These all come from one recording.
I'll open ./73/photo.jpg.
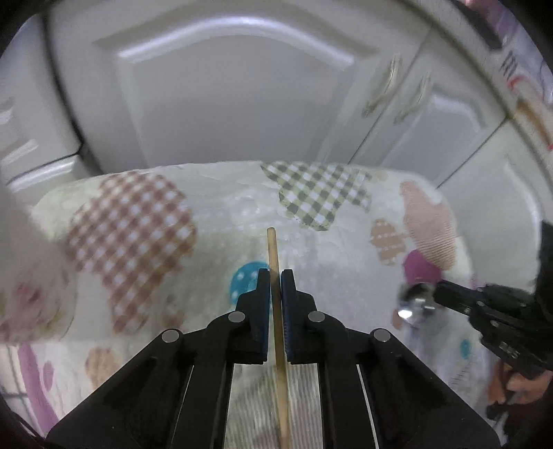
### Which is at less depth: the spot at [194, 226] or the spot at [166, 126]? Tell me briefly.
It looks like the spot at [194, 226] is nearer.

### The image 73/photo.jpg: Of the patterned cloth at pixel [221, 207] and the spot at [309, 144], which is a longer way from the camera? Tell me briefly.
The spot at [309, 144] is the more distant one.

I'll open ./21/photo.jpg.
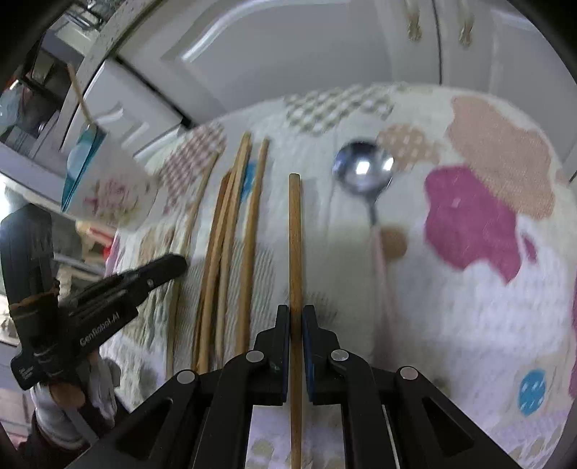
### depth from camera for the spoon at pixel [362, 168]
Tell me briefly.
Maybe 133 mm.

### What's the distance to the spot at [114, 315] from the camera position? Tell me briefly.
99 mm, roughly.

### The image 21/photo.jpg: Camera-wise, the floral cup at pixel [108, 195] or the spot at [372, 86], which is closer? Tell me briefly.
The spot at [372, 86] is the nearer one.

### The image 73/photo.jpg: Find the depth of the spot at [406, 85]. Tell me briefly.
Its depth is about 214 mm.

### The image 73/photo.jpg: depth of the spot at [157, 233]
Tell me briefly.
Roughly 151 mm from the viewpoint.

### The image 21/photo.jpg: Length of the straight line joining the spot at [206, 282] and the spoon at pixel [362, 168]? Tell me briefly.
approx 140 mm

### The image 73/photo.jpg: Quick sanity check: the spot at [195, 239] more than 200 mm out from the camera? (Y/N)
N

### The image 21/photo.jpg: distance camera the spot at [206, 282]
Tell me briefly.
Estimated at 163 mm.

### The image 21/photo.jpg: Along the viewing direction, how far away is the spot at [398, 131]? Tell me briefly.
Roughly 139 mm.

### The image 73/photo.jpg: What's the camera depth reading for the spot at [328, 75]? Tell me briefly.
204 mm.

